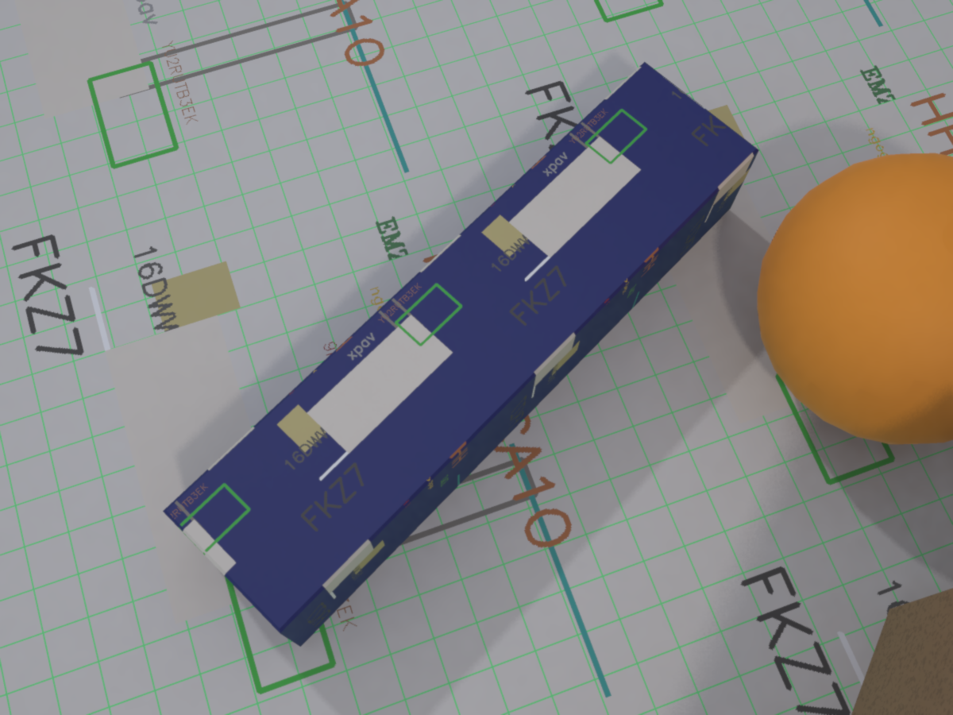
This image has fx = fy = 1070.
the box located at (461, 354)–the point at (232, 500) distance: 0.069 metres
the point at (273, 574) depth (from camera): 0.260 metres
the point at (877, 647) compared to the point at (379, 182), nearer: The point at (877, 647)
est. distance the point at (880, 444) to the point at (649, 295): 0.080 metres
